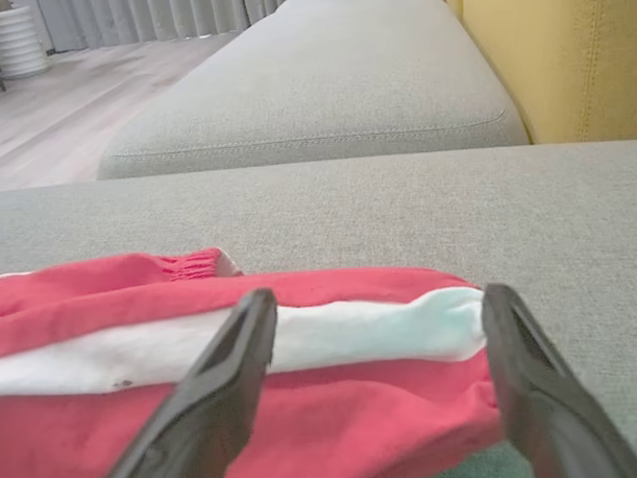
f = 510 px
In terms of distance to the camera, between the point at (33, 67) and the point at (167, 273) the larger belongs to the point at (33, 67).
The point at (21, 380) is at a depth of 167 millimetres.
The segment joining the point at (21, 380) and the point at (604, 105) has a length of 547 millimetres.
